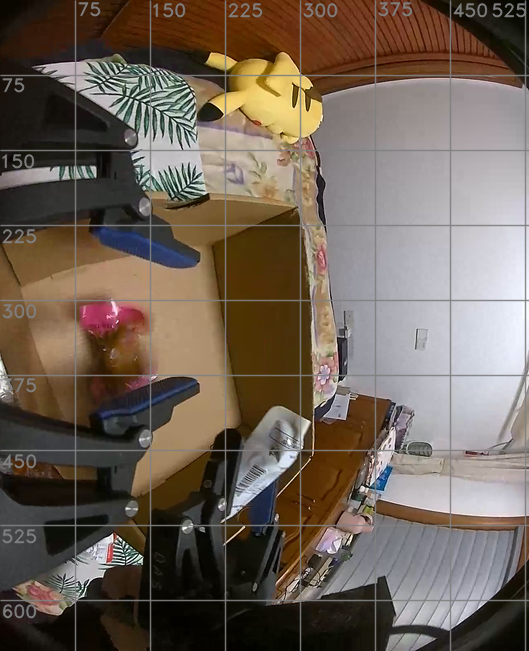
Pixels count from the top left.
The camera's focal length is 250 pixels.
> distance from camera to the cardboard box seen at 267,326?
27.6 cm
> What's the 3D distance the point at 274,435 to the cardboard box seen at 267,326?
15.6 cm
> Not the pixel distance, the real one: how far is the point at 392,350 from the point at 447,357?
46.8 cm
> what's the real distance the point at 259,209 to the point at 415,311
177.0 cm
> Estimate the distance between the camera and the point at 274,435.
13.4 cm
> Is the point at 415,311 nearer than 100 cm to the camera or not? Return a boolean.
False
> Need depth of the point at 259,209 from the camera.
18.8 cm
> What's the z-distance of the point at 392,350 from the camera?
176.7 cm
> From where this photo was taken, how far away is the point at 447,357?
146.1 cm
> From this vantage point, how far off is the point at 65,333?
17.3 cm
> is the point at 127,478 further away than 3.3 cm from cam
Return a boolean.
True
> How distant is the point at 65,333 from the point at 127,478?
17.0 cm
